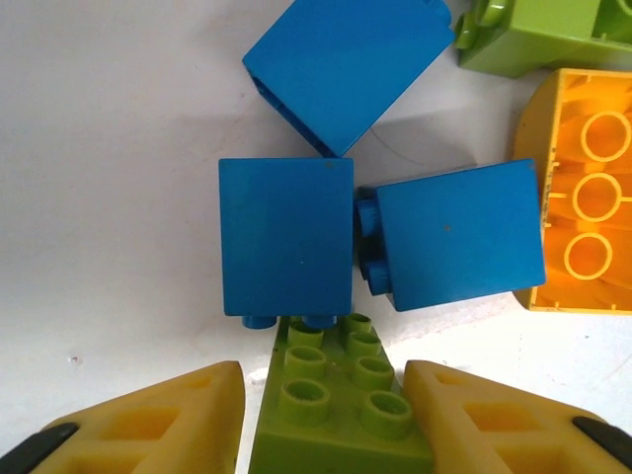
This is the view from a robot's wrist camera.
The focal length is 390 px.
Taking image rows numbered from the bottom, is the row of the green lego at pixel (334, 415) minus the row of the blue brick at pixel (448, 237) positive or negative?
negative
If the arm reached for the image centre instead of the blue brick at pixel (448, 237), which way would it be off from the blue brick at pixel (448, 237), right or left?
left
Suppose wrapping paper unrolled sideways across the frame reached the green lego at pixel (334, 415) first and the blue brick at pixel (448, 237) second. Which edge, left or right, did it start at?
left
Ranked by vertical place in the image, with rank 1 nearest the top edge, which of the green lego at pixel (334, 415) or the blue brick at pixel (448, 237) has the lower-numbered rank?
the blue brick
